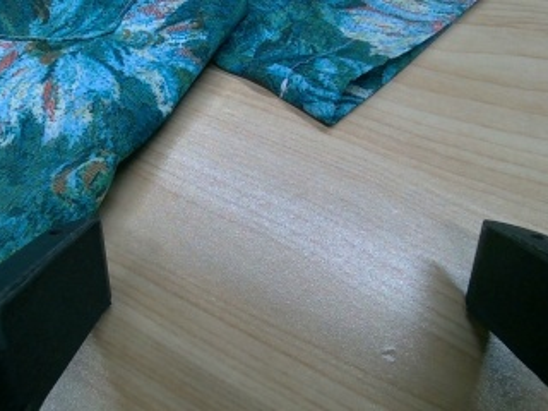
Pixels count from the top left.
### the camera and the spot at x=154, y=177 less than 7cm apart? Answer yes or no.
No.

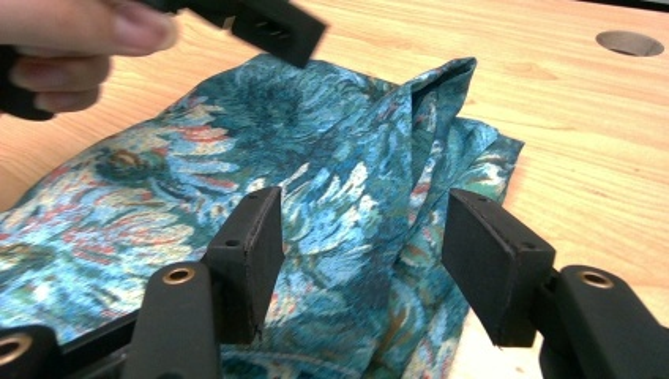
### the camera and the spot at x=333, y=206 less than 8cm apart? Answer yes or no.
No.

